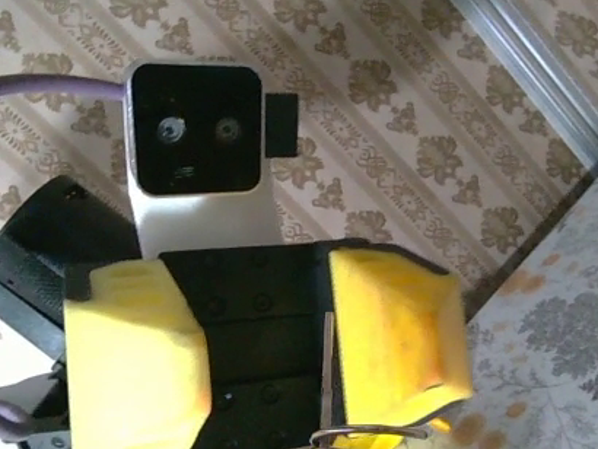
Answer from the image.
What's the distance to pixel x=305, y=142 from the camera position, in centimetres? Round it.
Estimated at 74 centimetres.
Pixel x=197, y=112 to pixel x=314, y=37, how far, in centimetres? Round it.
About 59 centimetres apart.
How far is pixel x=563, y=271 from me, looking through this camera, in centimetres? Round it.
Approximately 63 centimetres.
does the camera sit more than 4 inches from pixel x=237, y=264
Yes
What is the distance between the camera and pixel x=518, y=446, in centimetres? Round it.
Close to 48 centimetres.
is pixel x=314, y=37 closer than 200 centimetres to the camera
Yes
